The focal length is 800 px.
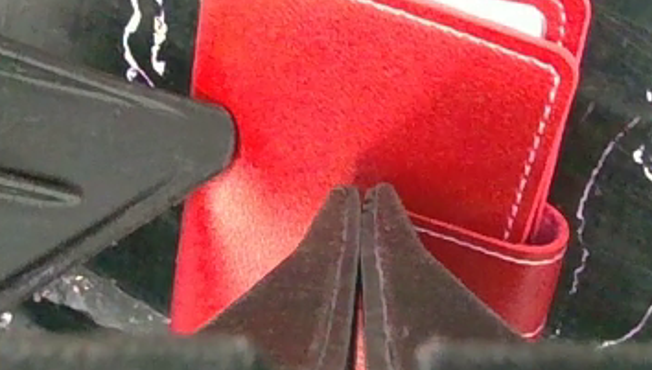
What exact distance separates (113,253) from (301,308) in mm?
136

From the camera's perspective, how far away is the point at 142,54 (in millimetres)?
186

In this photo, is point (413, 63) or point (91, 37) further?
point (91, 37)

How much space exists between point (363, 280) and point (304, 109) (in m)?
0.05

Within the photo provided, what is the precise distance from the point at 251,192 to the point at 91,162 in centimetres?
3.1

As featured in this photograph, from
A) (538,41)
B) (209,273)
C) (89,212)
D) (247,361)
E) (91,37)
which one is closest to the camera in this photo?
(247,361)

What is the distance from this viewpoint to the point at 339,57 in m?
0.14

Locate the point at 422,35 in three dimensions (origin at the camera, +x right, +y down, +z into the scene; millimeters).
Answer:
(16, -25, 131)

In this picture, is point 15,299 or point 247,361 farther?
point 15,299

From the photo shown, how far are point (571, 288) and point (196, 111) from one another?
83mm

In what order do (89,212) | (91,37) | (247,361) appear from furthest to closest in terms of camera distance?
1. (91,37)
2. (89,212)
3. (247,361)

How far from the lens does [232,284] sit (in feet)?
0.55

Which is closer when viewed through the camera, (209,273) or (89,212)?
(89,212)

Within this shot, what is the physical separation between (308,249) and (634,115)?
7.0 centimetres

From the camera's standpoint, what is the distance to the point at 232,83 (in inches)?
6.05

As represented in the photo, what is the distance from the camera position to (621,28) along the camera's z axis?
13.8 cm

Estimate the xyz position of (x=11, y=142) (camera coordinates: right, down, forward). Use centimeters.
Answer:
(-5.5, -0.8, 14.4)

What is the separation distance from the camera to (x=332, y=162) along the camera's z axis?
14.8cm

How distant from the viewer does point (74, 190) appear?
5.80 inches

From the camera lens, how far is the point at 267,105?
0.496 feet

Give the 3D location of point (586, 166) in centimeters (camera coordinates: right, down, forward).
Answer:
(5.0, -0.4, 15.0)

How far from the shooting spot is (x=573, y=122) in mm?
148

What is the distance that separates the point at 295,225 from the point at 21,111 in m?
0.05
